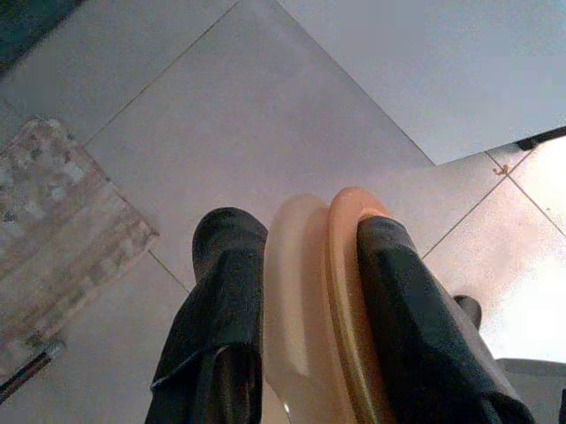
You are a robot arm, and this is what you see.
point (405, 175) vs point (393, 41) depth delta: 18.6 centimetres.
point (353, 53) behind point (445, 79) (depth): 13.4 centimetres.
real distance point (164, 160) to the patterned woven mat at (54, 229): 23.6 centimetres.
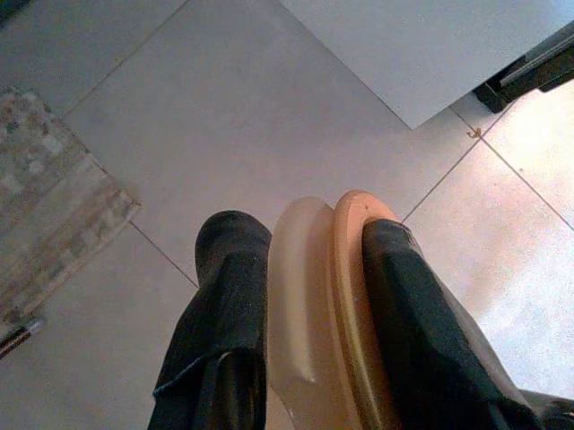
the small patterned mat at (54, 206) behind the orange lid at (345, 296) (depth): 57.8 centimetres.
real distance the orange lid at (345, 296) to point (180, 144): 64.9 centimetres.
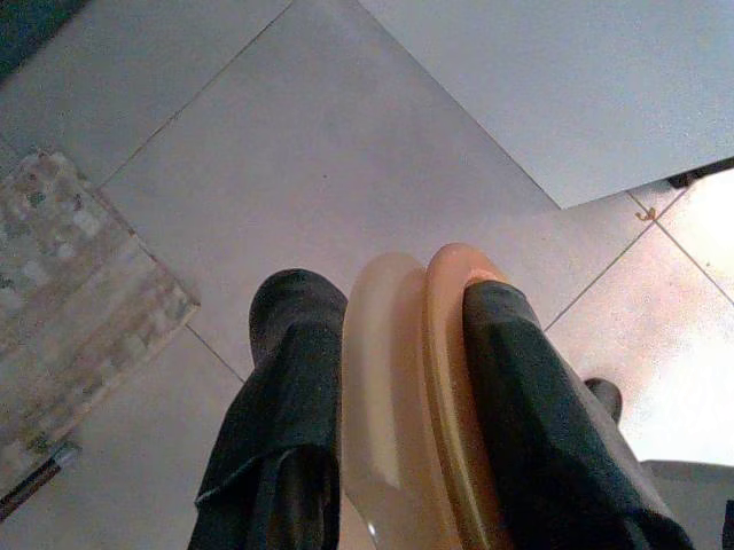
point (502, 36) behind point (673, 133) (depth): 7.2 centimetres.
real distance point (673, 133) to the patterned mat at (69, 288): 72.5 centimetres.
